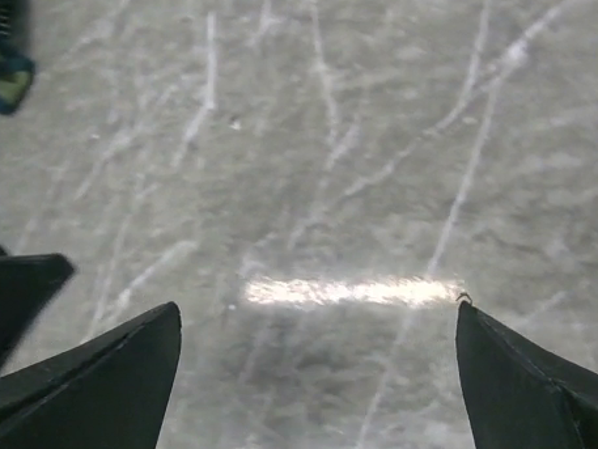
* **front-most of point (148, 38), point (572, 335):** Point (572, 335).
* **nearer to lens (point (389, 215) / point (563, 372)):** Point (563, 372).
* **point (177, 147) distance from viewpoint:** 48.9 centimetres.
* **point (140, 431) camera depth:** 12.1 centimetres.
